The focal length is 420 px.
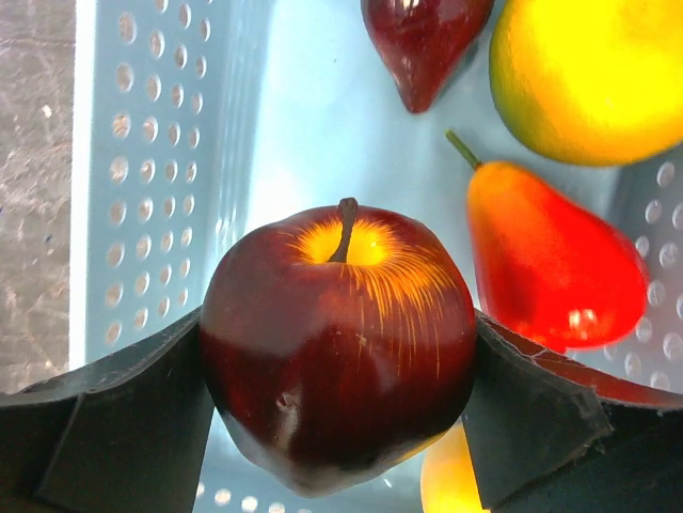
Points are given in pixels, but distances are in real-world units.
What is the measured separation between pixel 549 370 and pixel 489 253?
8.1cm

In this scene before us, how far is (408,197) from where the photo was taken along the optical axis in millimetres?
197

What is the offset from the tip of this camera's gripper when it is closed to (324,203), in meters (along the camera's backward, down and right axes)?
(-0.053, -0.043, -0.006)

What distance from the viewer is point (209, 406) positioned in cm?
8.6

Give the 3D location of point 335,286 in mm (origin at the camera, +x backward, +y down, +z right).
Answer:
(-90, 6, -1)

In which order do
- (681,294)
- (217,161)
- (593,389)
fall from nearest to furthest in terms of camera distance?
(593,389) < (681,294) < (217,161)

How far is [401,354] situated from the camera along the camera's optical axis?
86mm

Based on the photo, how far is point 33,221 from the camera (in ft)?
0.745

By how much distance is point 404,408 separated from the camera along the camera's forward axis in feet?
0.283

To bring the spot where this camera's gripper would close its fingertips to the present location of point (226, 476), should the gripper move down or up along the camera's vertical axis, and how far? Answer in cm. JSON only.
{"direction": "down", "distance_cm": 3.6}

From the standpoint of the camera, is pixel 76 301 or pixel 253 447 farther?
pixel 76 301

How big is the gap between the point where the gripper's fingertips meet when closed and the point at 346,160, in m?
0.079

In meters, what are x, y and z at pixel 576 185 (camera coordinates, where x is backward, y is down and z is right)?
(-0.185, -0.032, 0.106)

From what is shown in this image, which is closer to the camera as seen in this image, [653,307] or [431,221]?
[653,307]

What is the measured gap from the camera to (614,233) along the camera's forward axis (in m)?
0.145

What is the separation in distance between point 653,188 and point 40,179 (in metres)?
0.294

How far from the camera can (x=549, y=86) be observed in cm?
13.2

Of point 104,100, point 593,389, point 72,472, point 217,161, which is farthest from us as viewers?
point 217,161

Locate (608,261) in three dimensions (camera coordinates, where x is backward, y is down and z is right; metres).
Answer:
(-0.137, 0.001, 0.089)

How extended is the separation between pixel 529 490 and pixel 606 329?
0.095 meters

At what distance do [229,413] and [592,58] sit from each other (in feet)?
0.461

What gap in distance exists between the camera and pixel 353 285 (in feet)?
0.298

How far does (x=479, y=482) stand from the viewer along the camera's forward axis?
7.6cm

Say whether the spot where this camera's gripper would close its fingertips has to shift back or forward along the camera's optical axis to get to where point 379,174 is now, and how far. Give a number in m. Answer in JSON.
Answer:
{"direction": "forward", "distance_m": 0.047}

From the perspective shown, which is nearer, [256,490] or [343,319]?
[343,319]

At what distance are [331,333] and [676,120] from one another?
4.99 inches

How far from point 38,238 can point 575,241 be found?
26.3 cm
